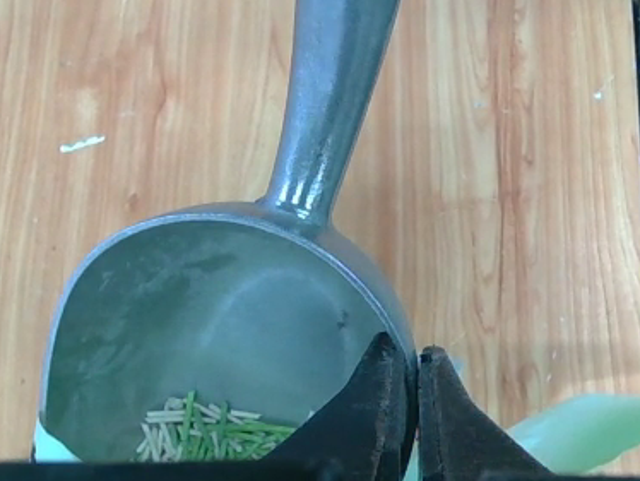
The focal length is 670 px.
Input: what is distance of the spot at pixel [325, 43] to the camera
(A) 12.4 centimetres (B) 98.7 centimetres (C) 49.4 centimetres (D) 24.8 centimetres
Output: (A)
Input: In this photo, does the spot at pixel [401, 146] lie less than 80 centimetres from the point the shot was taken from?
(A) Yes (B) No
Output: (A)
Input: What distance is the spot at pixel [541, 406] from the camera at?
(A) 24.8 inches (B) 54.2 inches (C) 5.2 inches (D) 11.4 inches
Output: (D)
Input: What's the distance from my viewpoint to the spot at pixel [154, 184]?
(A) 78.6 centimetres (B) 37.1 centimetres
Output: (B)
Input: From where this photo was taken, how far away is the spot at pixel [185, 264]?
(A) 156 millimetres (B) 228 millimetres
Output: (A)
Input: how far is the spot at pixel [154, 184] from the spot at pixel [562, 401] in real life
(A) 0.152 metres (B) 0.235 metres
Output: (B)
